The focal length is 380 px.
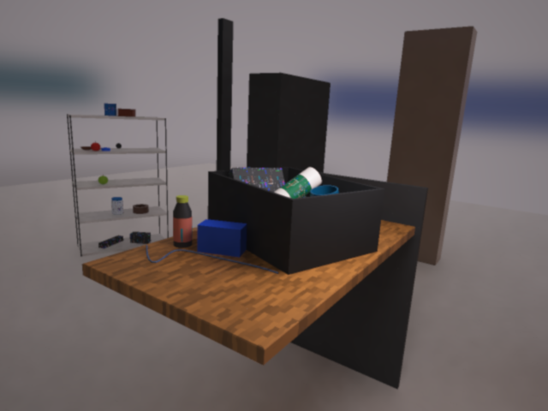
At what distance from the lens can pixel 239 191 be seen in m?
0.968

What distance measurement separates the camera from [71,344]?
1.612 meters

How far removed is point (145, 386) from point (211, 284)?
0.875m

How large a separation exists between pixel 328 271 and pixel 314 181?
299mm

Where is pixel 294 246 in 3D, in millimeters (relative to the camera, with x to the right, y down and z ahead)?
(44, 89, 822)

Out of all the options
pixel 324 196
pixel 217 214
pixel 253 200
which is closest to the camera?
pixel 324 196

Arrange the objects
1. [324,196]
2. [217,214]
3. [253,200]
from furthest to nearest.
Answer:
[217,214] → [253,200] → [324,196]

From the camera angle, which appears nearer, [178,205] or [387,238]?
[178,205]

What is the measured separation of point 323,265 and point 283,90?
1.310 metres

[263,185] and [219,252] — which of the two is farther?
[263,185]

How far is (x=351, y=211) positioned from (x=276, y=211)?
19.1 cm

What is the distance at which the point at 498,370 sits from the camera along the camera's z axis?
1.578 m

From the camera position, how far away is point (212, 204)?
3.611 feet

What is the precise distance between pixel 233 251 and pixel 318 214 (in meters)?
0.232

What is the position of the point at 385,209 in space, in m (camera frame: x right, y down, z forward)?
(0.398, 0.014, 1.344)

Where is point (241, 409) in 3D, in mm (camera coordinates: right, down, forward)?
(-114, 706, 1305)

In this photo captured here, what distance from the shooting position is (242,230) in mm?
921

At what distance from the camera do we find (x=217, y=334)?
622 mm

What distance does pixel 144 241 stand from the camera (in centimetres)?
278.5

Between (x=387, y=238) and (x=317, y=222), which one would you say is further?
(x=387, y=238)

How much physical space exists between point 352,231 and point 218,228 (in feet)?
1.070

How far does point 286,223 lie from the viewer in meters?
0.817

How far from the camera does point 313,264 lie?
871 millimetres
